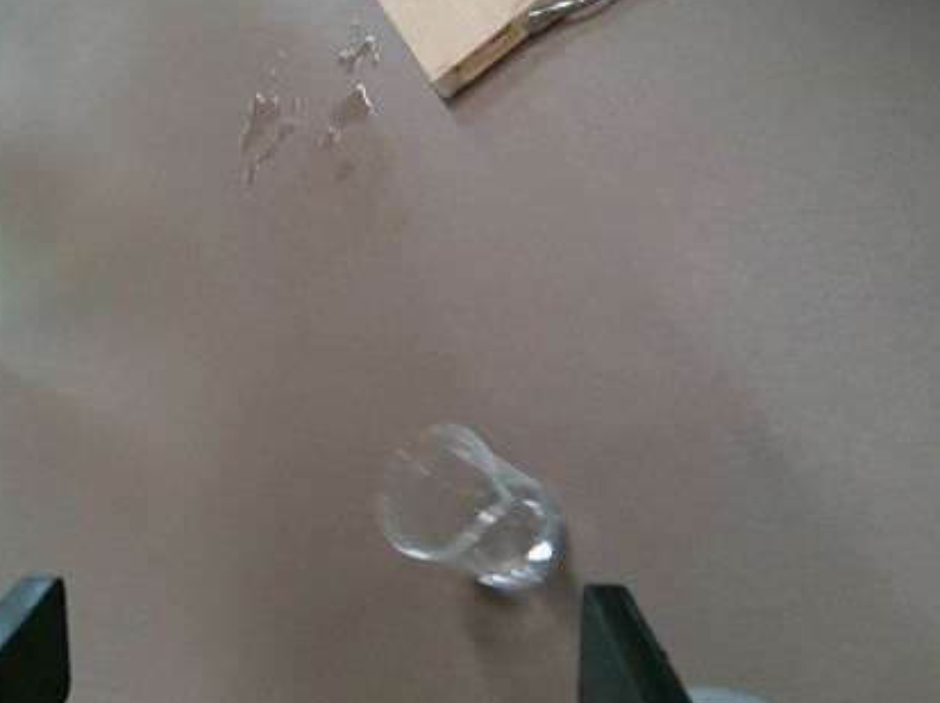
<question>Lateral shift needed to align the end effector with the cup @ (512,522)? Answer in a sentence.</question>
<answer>I need to move sideways to line up with the cup @ (512,522), and the move is 60 millimetres right.</answer>
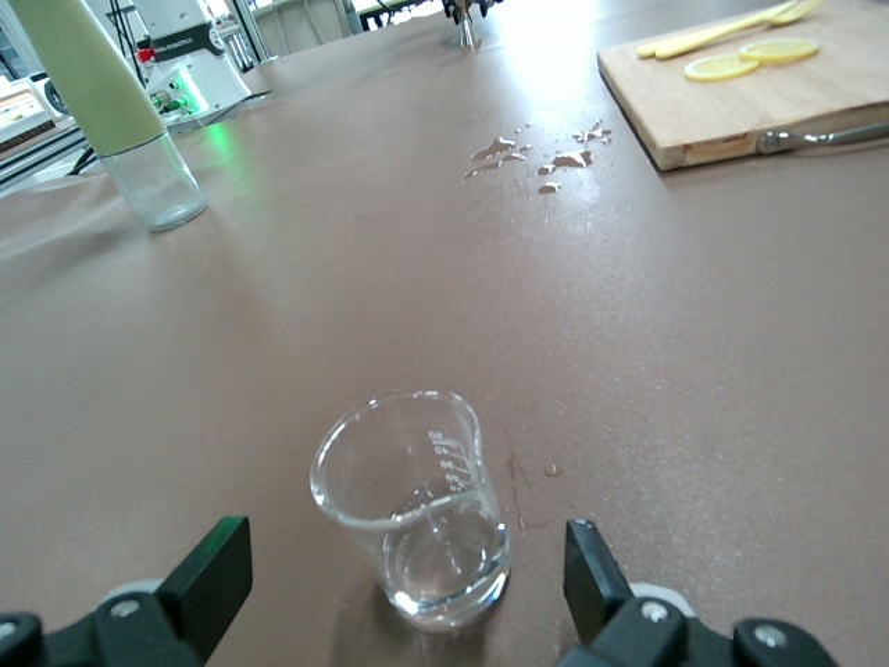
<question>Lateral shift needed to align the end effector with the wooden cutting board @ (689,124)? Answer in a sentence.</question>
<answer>I need to move sideways to line up with the wooden cutting board @ (689,124), and the move is 185 millimetres right.</answer>
